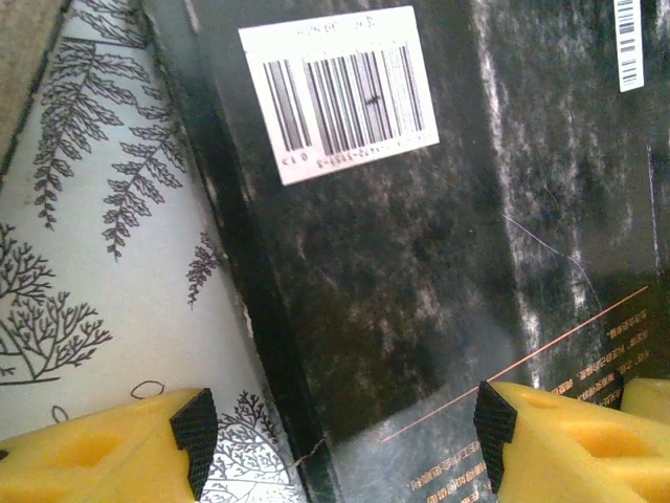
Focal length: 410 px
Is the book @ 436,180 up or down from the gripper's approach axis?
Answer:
Up
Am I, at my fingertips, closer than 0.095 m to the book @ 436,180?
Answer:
Yes
